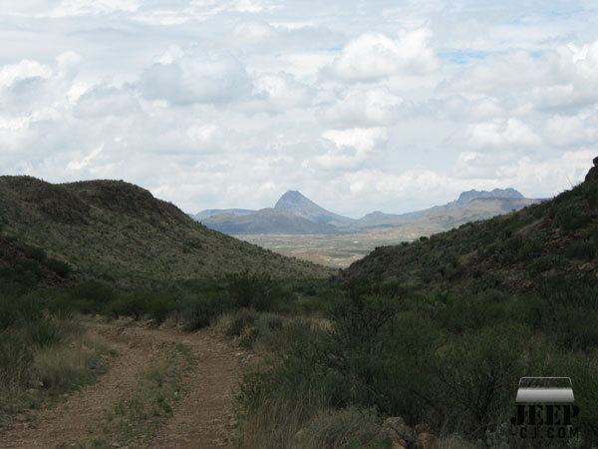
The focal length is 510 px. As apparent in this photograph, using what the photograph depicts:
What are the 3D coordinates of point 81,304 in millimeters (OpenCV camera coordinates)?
(-10062, 3707, 23672)

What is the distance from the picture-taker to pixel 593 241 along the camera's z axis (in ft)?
65.0

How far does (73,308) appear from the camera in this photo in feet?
68.2

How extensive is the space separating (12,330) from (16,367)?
3.24 meters

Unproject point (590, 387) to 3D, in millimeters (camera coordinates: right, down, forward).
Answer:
(3014, 1685, 5297)

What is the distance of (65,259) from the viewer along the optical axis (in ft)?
126

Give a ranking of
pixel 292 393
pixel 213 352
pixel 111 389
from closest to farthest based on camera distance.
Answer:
1. pixel 292 393
2. pixel 111 389
3. pixel 213 352

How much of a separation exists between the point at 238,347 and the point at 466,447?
10322 millimetres

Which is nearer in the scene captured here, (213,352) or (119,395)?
(119,395)

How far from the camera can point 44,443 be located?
7.14 metres

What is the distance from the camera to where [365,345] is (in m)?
8.00

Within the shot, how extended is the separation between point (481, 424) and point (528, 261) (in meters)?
18.4

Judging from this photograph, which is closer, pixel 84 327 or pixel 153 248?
pixel 84 327

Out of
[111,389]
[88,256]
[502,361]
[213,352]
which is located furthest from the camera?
[88,256]

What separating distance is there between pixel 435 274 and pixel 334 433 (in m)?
24.6

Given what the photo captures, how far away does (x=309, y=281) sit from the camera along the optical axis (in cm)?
4562

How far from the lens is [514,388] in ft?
19.3

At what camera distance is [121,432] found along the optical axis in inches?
299

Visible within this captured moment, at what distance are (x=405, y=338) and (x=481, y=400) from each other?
1.98m

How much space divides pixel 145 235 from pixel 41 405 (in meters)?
60.7

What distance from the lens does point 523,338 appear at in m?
7.52

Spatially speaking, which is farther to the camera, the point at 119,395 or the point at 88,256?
the point at 88,256

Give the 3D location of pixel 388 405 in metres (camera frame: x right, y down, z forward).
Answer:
(1.13, 2.29, 6.47)
